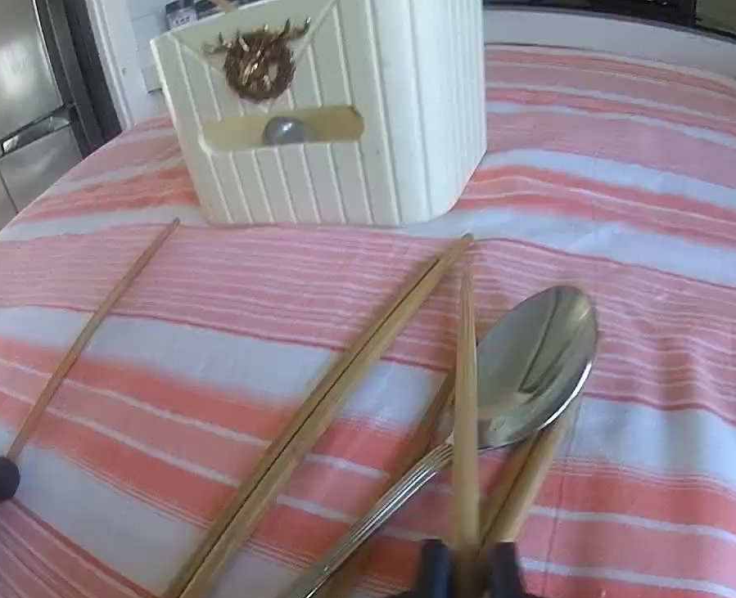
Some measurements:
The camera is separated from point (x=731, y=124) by 34 centimeters.
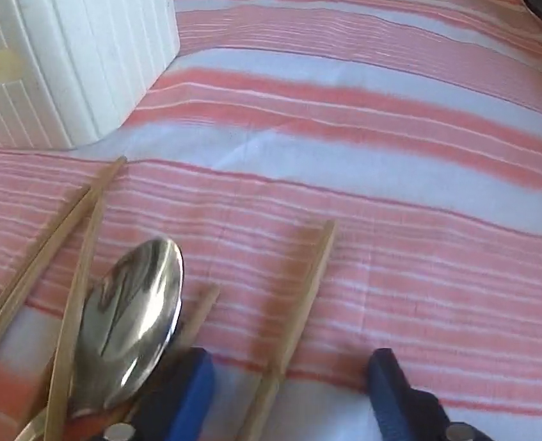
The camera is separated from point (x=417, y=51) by 24 centimeters.
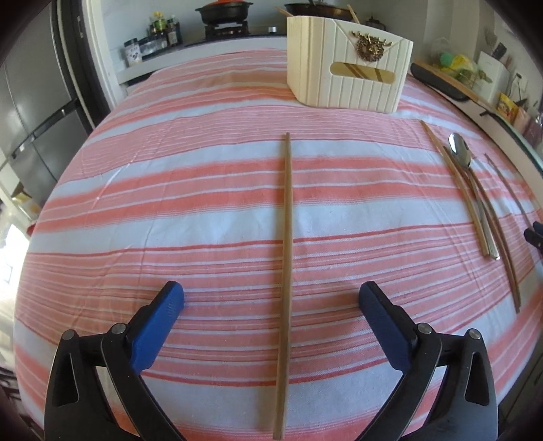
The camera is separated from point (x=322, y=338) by 9 centimeters.
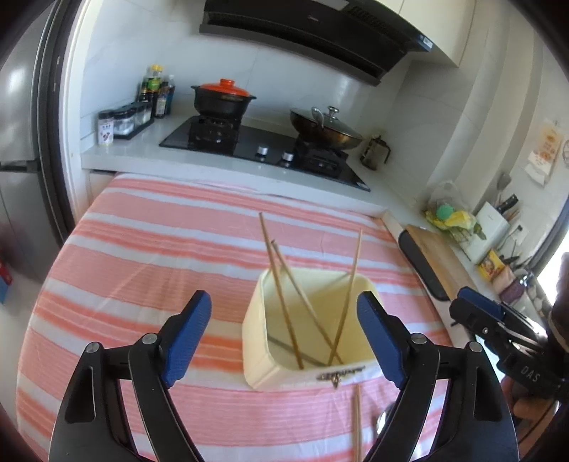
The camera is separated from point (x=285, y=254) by 45 centimeters.
